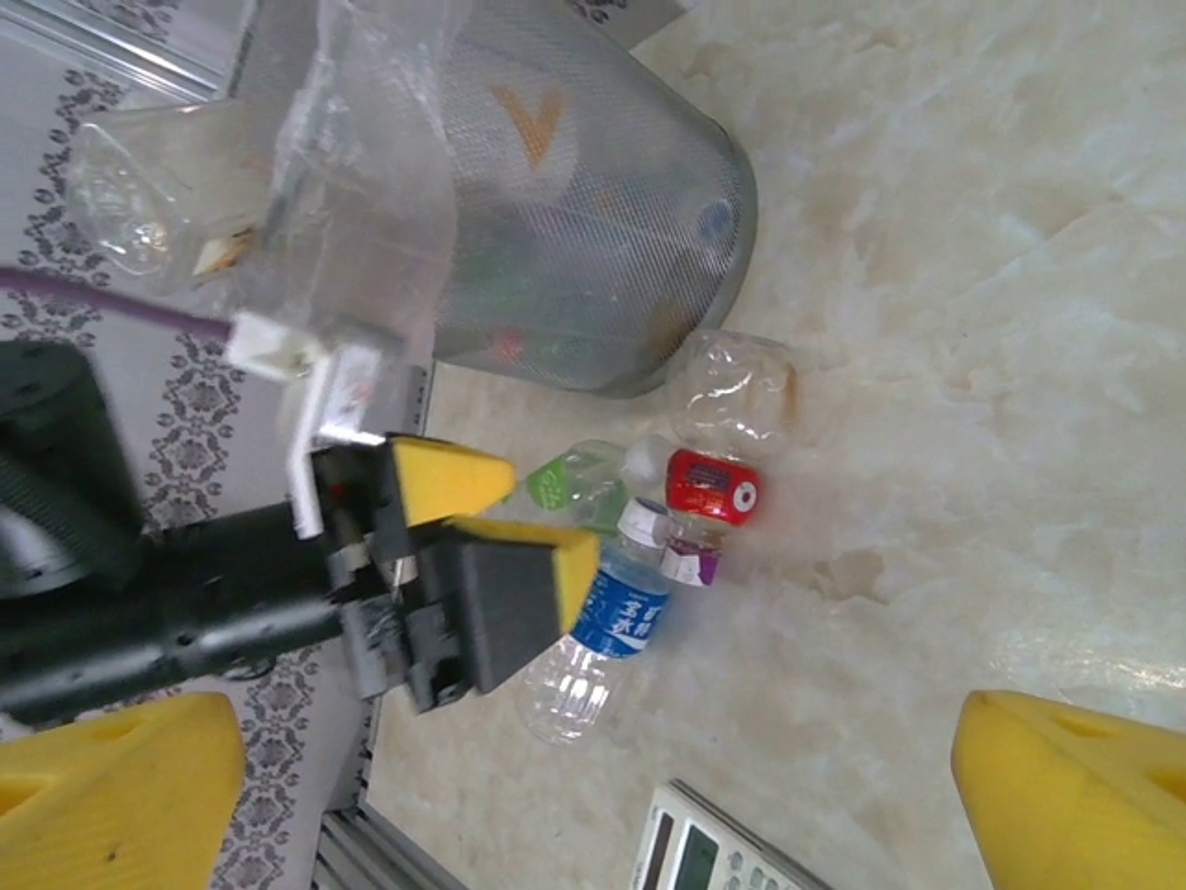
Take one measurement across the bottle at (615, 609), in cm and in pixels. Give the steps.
True size ≈ 15.8 cm
Edge pixels: (537, 736), (668, 525)
Size in pixels = √((668 - 537)² + (736 - 525)²) = 248 px
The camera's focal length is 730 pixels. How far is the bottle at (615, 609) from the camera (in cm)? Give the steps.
Depth = focal length × true size / size in pixels = 730 × 15.8 / 248 = 46.5 cm
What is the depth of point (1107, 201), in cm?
31.4
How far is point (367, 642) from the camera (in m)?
0.248
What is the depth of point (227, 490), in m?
0.753
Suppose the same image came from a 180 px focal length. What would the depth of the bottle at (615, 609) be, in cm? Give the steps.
Depth = focal length × true size / size in pixels = 180 × 15.8 / 248 = 11.5 cm
